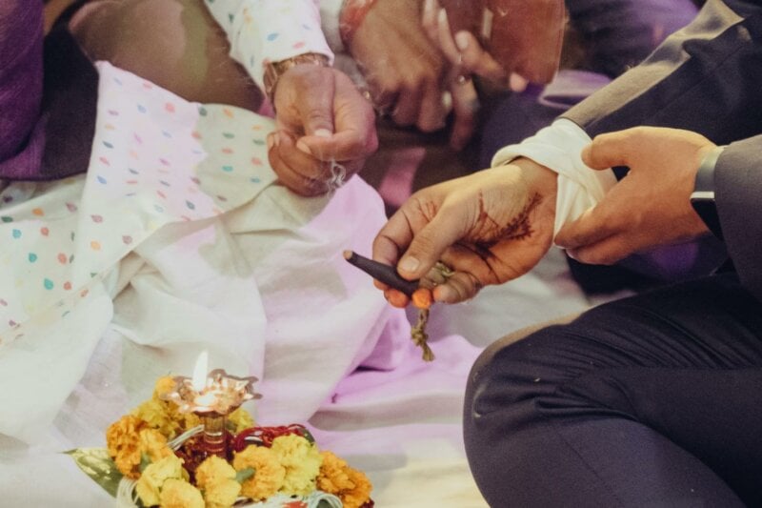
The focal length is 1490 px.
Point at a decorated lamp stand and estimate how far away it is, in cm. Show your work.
Pixel: (211, 401)
Opposite edges: (203, 352), (222, 457)
Span in the image = √((222 - 203)² + (457 - 352)²) = 107 px
Actual span ≈ 9.0 cm
Distance from the camera = focal length × actual span / span in the image = 1490 × 9.0 / 107 = 125.3 cm
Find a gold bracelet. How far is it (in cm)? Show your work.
Pixel: (287, 65)
Opposite edges: (265, 83), (324, 54)
Span in the image = √((324 - 265)² + (83 - 54)²) = 66 px
Actual span ≈ 7.0 cm
Distance from the camera = focal length × actual span / span in the image = 1490 × 7.0 / 66 = 158.0 cm
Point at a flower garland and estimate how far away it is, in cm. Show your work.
Pixel: (218, 475)
Opposite edges: (108, 444), (370, 484)
Span in the image = √((370 - 108)² + (484 - 444)²) = 265 px
Actual span ≈ 22.5 cm
Distance from the camera = focal length × actual span / span in the image = 1490 × 22.5 / 265 = 126.5 cm
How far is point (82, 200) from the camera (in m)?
1.550
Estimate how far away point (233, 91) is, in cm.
162.9
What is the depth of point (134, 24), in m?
1.607
